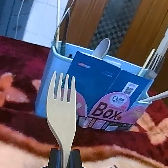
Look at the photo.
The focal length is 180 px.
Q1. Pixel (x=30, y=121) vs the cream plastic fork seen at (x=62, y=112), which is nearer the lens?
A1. the cream plastic fork seen at (x=62, y=112)

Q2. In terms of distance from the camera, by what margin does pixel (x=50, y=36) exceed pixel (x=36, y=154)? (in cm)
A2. about 136.7 centimetres

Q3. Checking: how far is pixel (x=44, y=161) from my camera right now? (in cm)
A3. about 19.8 centimetres

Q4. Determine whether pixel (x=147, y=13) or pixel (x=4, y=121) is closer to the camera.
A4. pixel (x=4, y=121)

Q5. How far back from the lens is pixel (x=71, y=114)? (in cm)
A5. about 13.7 centimetres

